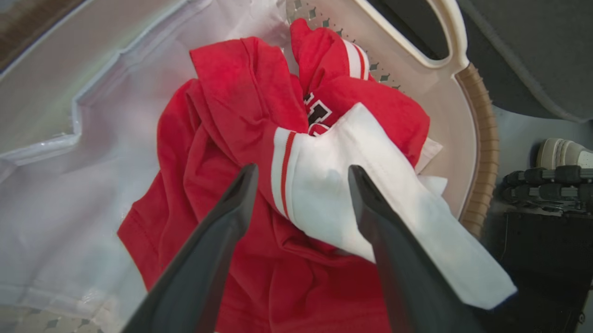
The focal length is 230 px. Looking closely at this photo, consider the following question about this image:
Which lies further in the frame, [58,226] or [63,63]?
[58,226]

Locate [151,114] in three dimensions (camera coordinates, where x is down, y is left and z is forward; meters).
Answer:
(-0.032, 0.104, 0.158)

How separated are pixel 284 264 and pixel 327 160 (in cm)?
7.9

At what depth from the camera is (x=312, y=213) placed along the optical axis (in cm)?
12.6

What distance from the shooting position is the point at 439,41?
5.38 inches

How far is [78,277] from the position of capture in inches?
5.38

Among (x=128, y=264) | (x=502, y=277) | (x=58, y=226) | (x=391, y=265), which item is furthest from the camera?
(x=128, y=264)

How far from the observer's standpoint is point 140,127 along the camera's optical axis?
155 mm

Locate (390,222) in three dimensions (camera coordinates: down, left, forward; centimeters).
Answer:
(2.1, -3.0, 7.3)

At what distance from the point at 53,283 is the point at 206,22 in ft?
0.626

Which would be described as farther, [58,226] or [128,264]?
[128,264]

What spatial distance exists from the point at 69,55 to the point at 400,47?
0.625 feet

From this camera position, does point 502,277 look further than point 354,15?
No

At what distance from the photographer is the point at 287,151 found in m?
0.125

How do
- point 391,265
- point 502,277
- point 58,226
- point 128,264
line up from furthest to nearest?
point 128,264
point 58,226
point 502,277
point 391,265

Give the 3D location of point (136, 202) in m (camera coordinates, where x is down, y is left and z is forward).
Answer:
(0.032, 0.118, 0.162)

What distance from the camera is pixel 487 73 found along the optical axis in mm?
238

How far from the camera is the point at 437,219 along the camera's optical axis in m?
0.115

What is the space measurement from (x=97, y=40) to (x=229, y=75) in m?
0.068

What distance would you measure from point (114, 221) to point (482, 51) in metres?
0.361

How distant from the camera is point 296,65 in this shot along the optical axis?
16.6 cm

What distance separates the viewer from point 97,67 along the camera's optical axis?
0.383 feet

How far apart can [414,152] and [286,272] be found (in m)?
0.111
